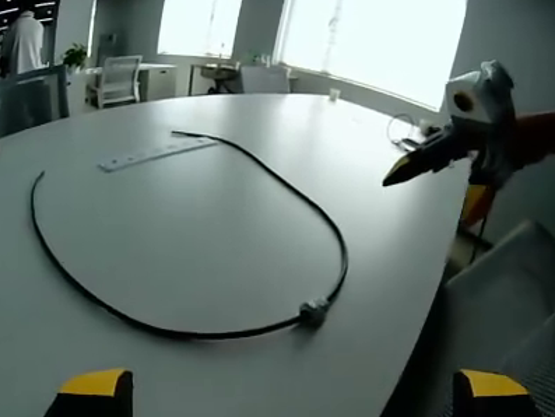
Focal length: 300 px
pixel (277, 146) depth: 30.1 in
pixel (245, 372) depth: 8.7 in
pixel (183, 416) depth: 6.9 in
pixel (199, 277) depth: 12.3 in
pixel (101, 389) depth: 2.9 in
pixel (536, 244) depth: 9.2 in
pixel (183, 416) to pixel (245, 372) dist: 2.6 in
